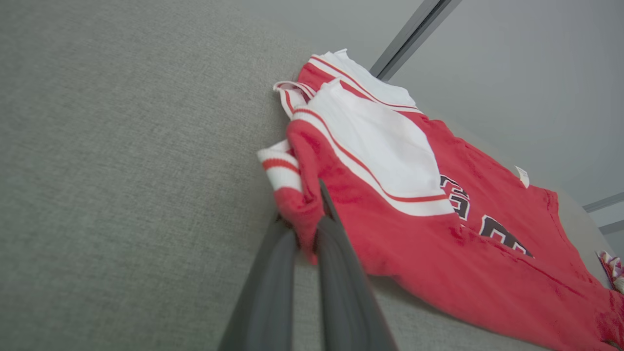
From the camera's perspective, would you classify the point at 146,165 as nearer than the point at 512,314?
Yes

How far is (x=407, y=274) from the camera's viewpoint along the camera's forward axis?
0.509 feet

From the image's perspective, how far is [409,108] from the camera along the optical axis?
30.3 cm

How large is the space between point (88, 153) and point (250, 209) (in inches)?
3.69

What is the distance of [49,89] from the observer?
13.6 centimetres

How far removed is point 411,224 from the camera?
181 millimetres

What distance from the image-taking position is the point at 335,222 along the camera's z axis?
8.0cm

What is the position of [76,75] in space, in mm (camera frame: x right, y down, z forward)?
(-153, -61, 148)

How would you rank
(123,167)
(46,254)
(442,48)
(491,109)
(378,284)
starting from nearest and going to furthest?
(46,254) < (123,167) < (378,284) < (442,48) < (491,109)

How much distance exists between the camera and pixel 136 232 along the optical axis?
118 millimetres

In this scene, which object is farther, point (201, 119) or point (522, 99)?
point (522, 99)

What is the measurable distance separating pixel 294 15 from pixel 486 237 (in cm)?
57.7

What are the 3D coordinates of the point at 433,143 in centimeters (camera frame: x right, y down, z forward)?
(14.5, -3.1, 28.4)

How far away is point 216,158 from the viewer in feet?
0.516

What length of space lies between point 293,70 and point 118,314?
23.5cm

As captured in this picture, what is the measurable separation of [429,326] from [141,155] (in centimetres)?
21.6

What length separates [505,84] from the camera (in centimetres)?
60.9

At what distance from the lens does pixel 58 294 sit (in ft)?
0.312

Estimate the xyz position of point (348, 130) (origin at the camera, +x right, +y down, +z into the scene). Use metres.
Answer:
(0.031, -0.031, 0.195)

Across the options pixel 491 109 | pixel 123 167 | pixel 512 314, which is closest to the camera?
pixel 123 167

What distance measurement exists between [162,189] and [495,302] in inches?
10.06

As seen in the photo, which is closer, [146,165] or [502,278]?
[146,165]

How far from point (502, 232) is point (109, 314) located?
12.37 inches
